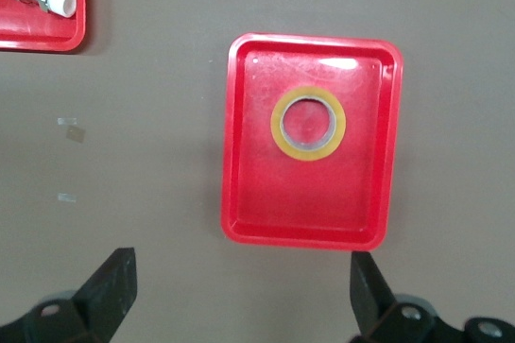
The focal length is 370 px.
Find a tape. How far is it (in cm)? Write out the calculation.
Pixel: (316, 150)
Opposite edges: (270, 123), (345, 123)
Span in pixels = 345 - 270 = 75 px
Physical span: about 11.4 cm
Depth = focal length * physical span / span in pixels = 370 * 11.4 / 75 = 56.2 cm
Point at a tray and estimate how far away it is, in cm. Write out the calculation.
Pixel: (307, 197)
Opposite edges: (303, 247), (317, 37)
Span in pixels = sqrt((317 - 303)^2 + (247 - 37)^2) = 210 px
Physical span: about 32.9 cm
Depth = focal length * physical span / span in pixels = 370 * 32.9 / 210 = 58.0 cm
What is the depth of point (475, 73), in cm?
57.2
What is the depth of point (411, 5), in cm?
56.3
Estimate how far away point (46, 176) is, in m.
0.613
